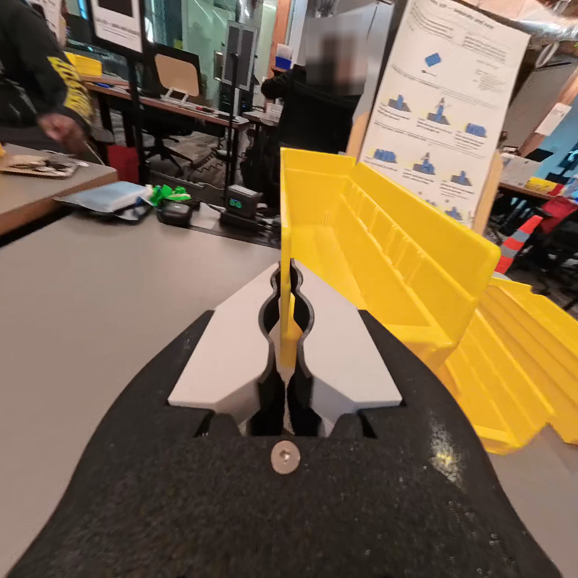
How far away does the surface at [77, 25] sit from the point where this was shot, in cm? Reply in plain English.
Seen from the camera, the surface at [77, 25] lies at a depth of 461.8 cm.
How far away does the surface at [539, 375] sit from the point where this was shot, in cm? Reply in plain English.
Seen from the camera, the surface at [539, 375] lies at a depth of 38.4 cm.
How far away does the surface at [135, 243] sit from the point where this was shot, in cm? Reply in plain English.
Seen from the camera, the surface at [135, 243] lies at a depth of 47.7 cm.
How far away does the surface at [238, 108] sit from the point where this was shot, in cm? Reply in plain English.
Seen from the camera, the surface at [238, 108] lies at a depth of 446.3 cm.
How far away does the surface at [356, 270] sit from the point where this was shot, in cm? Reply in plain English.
Seen from the camera, the surface at [356, 270] lies at a depth of 27.5 cm.
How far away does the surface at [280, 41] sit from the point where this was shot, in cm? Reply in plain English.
Seen from the camera, the surface at [280, 41] lies at a depth of 386.8 cm.
